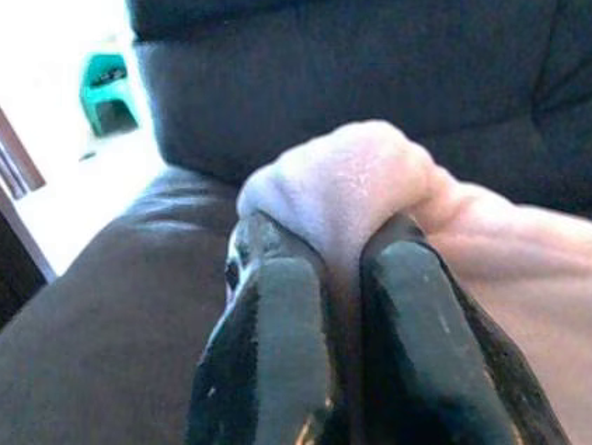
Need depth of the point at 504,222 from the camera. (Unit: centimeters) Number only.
11.1
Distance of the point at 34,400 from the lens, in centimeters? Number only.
48.5
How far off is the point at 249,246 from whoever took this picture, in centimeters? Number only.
8.3
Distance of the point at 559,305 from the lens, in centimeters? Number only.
10.1
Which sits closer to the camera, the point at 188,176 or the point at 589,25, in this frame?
point at 589,25
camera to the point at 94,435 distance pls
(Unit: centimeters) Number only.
45.1
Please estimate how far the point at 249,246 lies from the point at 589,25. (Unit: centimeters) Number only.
66.7
